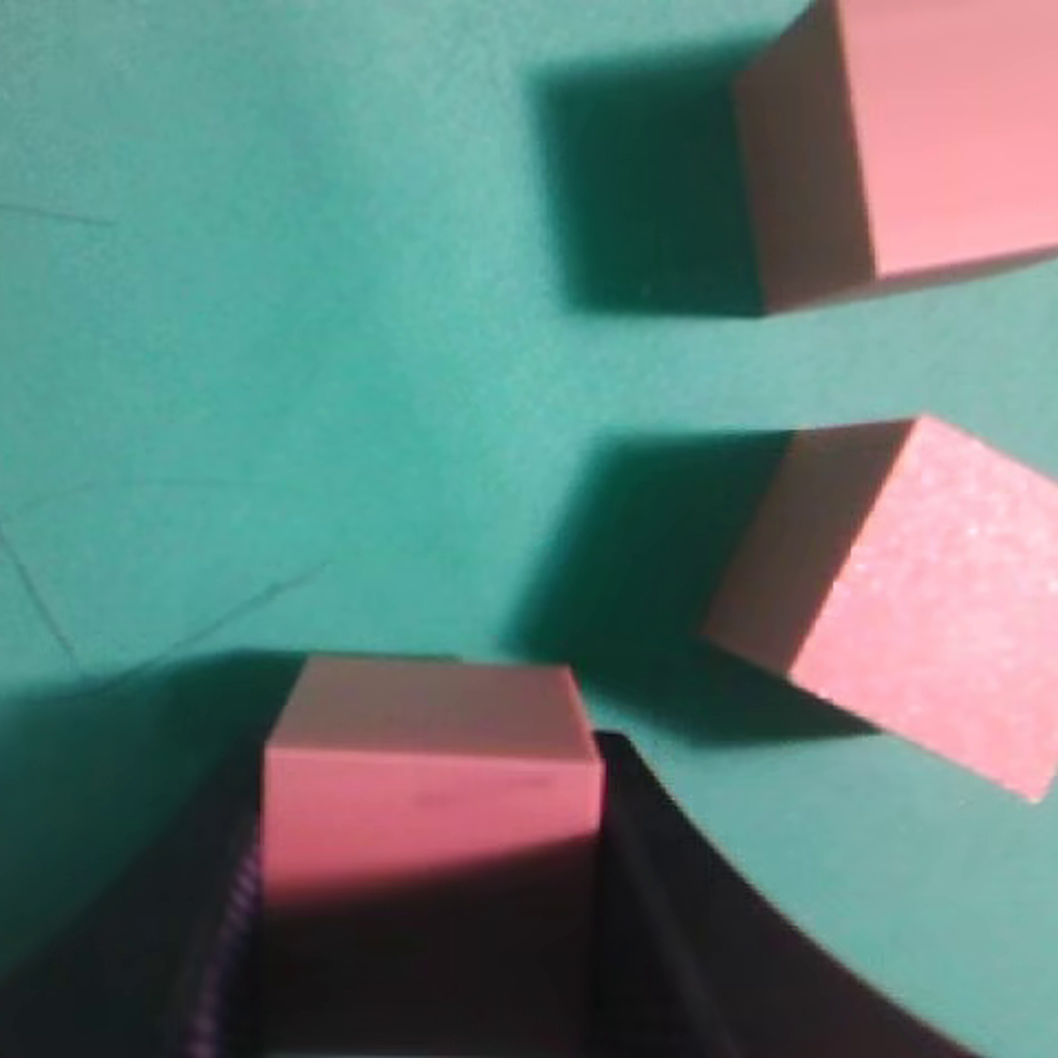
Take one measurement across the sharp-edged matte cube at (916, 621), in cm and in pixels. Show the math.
Actual span ≈ 3.1 cm
Endpoints: (869, 719), (999, 454)
Span in pixels = sqrt((999 - 869)^2 + (719 - 454)^2) = 295 px
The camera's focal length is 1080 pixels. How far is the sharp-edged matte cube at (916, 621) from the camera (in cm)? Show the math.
Distance = focal length * actual span / span in pixels = 1080 * 3.1 / 295 = 11.3 cm
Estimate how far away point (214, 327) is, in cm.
13.6
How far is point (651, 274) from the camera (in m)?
0.14
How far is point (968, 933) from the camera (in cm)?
14.6
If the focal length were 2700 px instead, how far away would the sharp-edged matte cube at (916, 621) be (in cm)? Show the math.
Distance = focal length * actual span / span in pixels = 2700 * 3.1 / 295 = 28.4 cm
